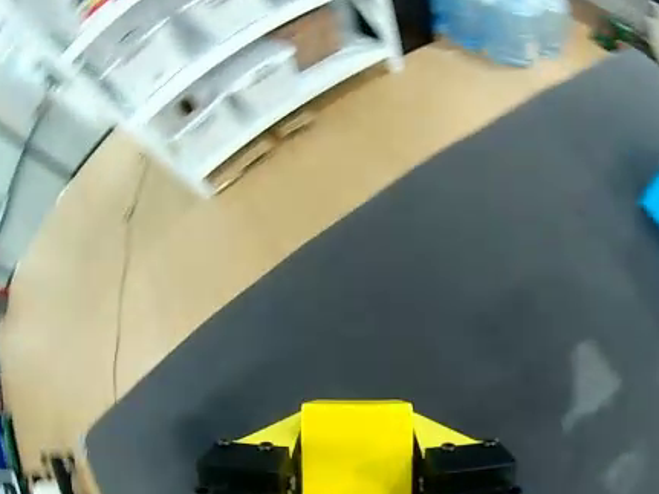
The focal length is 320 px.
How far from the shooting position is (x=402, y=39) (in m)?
1.36

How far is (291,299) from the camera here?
0.955 feet

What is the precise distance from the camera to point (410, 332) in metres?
0.25

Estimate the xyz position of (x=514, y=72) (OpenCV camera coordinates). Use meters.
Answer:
(0.890, -0.926, 1.258)

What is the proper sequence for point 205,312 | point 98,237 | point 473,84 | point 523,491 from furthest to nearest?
point 98,237 > point 473,84 > point 205,312 > point 523,491

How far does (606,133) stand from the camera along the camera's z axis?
26.3 centimetres

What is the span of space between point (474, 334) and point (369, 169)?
3.504 feet

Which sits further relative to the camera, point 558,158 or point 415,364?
point 558,158

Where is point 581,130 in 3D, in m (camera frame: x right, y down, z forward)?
(0.286, -0.151, 0.273)

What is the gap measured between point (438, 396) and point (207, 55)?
119.9cm

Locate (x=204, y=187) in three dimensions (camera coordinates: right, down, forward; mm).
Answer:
(-569, -283, 1376)

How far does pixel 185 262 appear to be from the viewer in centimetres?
132.6

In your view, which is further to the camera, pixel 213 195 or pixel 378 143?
pixel 213 195

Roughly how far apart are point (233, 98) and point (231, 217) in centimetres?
51.2

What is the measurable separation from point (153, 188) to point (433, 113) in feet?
4.84

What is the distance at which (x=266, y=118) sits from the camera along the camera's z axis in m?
1.30

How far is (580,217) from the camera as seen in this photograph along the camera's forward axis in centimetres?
23.9

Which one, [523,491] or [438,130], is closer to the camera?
[523,491]

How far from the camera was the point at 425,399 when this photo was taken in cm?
22.3

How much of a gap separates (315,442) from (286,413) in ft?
0.61

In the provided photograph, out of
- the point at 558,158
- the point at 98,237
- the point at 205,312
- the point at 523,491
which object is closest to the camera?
the point at 523,491

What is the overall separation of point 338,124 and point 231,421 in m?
1.33

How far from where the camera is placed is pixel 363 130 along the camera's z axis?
1.32 metres
